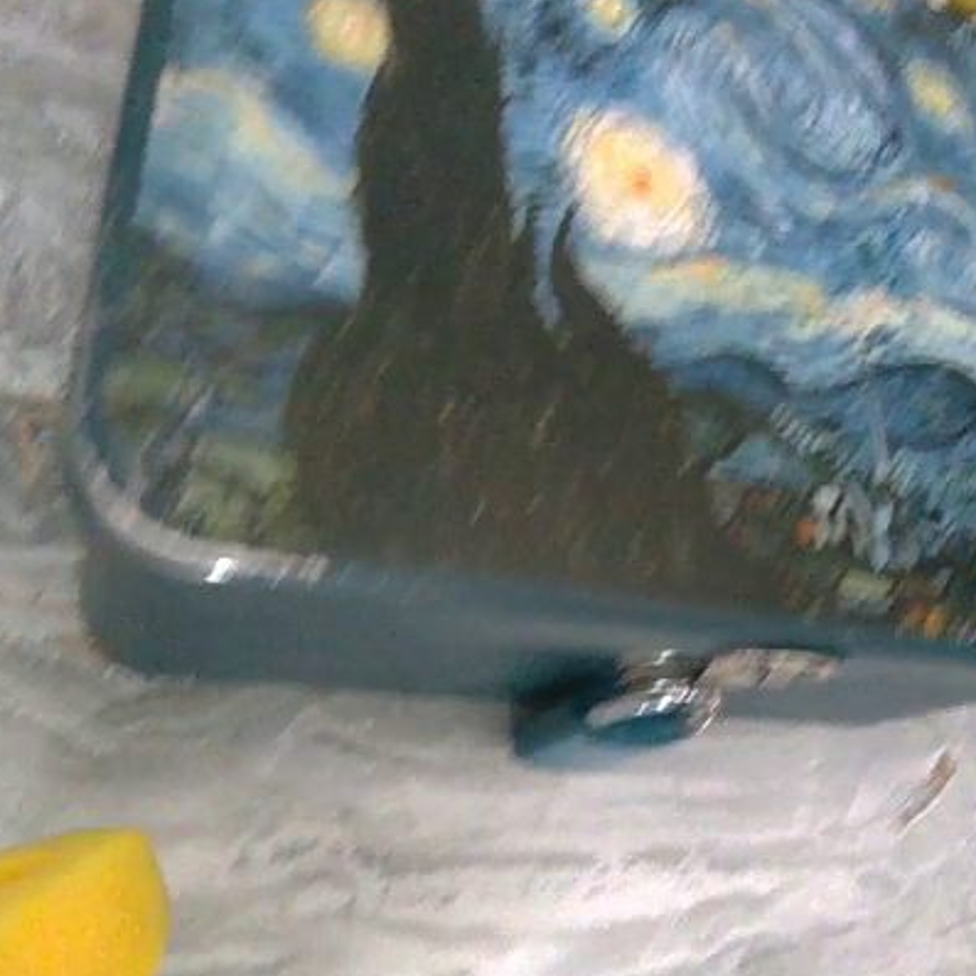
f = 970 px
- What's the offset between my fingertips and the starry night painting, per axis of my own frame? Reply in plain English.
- Relative to the jaws and in their own frame, the starry night painting is 0.2cm right, 4.7cm up and 6.1cm forward.
